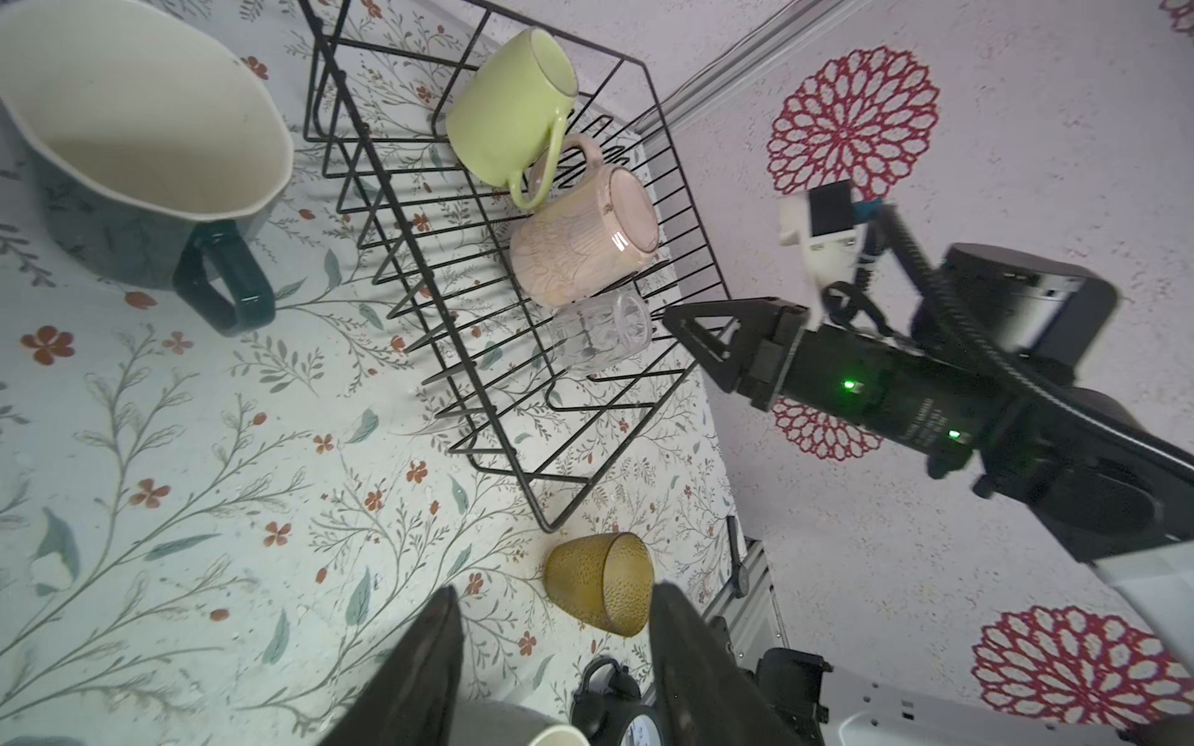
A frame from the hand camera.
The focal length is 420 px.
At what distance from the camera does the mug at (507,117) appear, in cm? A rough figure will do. Roughly 35 centimetres.
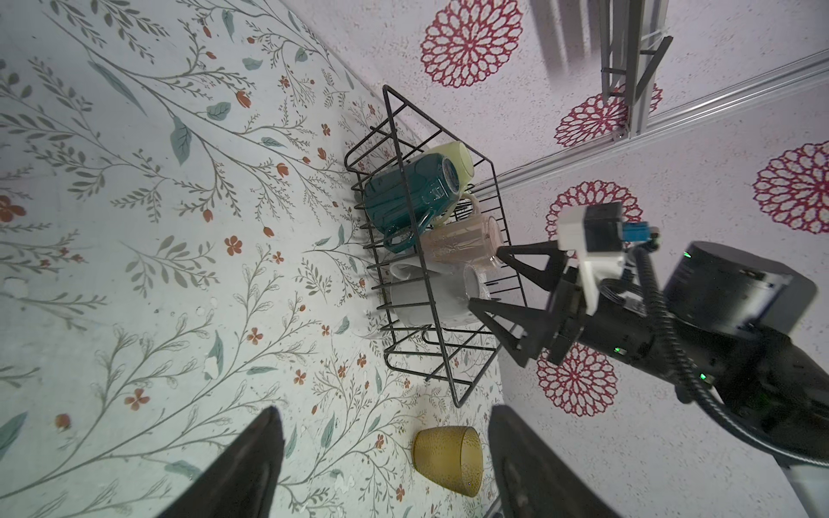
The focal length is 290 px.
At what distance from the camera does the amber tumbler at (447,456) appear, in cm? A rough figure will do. Roughly 37 centimetres.
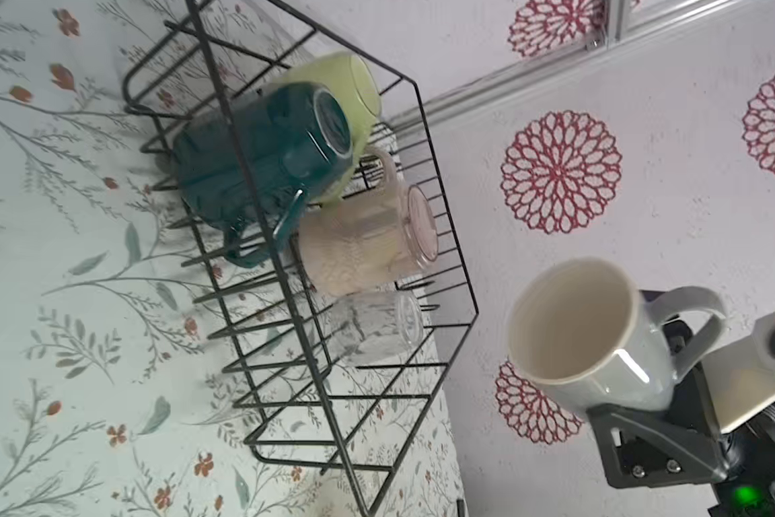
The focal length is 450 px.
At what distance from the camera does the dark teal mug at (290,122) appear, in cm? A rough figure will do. Roughly 29 centimetres.
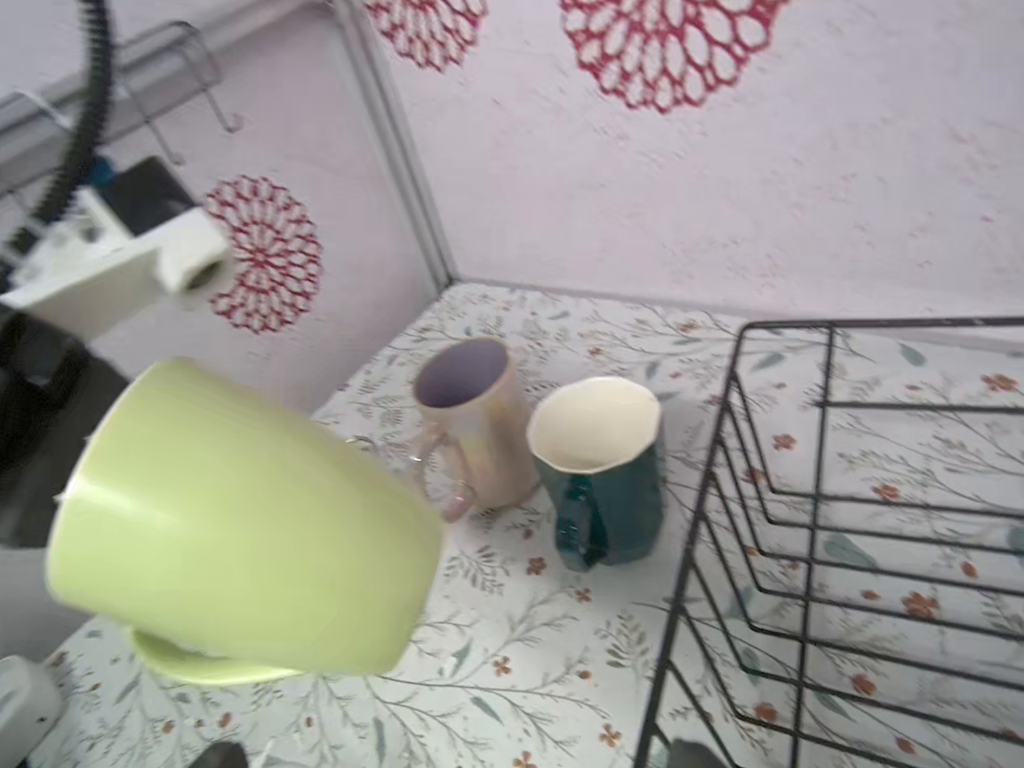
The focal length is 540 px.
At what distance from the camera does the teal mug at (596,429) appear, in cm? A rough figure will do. Roughly 36 centimetres.
